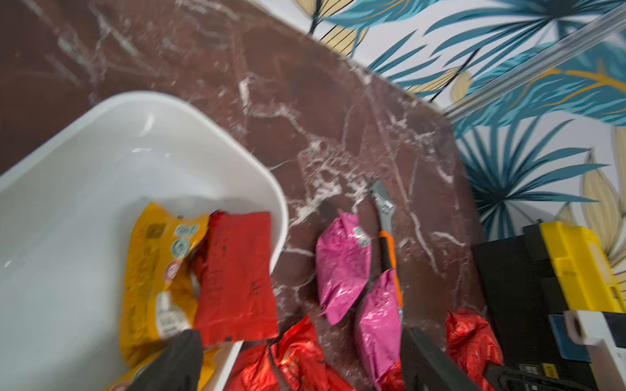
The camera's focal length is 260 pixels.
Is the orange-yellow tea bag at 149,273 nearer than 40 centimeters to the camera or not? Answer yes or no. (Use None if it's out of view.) yes
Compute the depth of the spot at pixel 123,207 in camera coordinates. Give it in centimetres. The camera is 21.2 centimeters from the spot at pixel 123,207.
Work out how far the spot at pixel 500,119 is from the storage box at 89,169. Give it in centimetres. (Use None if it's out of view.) It's about 88.5 centimeters.
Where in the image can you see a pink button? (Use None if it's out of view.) None
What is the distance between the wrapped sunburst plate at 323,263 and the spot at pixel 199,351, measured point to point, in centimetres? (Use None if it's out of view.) None
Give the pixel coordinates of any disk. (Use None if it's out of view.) None
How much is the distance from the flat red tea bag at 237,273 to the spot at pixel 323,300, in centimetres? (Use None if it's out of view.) Just about 12.0 centimeters.
